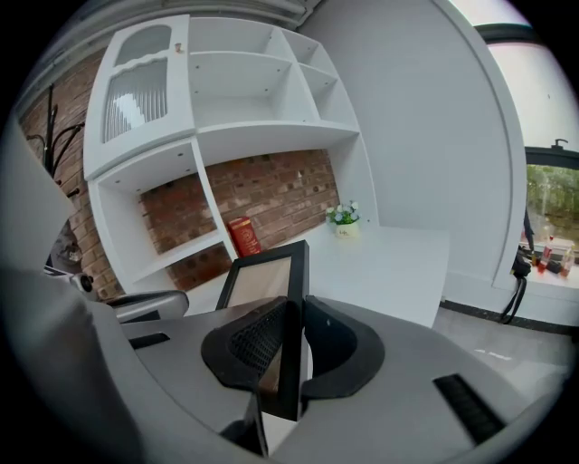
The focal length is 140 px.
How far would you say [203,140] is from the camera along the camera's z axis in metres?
0.271

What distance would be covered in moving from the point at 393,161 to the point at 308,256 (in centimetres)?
68.4

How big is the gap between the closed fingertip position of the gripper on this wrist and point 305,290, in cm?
1.8

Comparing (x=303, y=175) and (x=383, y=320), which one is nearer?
(x=383, y=320)

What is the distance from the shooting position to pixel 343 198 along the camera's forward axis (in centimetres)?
81.1

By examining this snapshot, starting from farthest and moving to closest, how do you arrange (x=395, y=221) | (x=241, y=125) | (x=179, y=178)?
(x=395, y=221) > (x=179, y=178) > (x=241, y=125)

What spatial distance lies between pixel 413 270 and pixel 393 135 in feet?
1.905

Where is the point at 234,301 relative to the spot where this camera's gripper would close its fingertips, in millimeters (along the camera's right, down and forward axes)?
(-59, 24, 26)

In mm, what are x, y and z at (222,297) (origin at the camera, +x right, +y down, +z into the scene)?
(-84, 77, 138)

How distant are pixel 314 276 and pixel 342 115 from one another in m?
0.781

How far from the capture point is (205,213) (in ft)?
1.693

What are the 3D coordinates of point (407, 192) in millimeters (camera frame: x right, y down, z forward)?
(529, -183, 521)

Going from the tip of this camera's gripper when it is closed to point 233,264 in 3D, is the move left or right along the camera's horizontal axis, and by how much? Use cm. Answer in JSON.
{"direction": "left", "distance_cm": 7.0}

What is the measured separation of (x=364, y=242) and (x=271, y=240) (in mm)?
449

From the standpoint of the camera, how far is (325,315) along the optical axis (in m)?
0.080

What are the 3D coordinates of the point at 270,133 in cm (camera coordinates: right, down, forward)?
(-8.0, -31.5, 38.1)

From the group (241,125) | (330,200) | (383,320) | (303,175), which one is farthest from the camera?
(330,200)

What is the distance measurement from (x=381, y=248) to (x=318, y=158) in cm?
65.1

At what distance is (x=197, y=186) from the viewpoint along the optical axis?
48.5 cm

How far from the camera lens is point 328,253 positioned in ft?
1.939

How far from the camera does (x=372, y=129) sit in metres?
0.511

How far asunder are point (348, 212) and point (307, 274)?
1.853ft

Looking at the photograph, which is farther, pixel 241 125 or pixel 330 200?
pixel 330 200

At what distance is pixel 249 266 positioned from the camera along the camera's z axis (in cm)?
15.3

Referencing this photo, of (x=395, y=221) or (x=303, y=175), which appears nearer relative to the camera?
(x=395, y=221)

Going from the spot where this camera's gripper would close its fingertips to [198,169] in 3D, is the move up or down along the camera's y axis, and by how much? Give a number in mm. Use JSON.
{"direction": "up", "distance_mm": 193}

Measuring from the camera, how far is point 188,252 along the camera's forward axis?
26.0cm
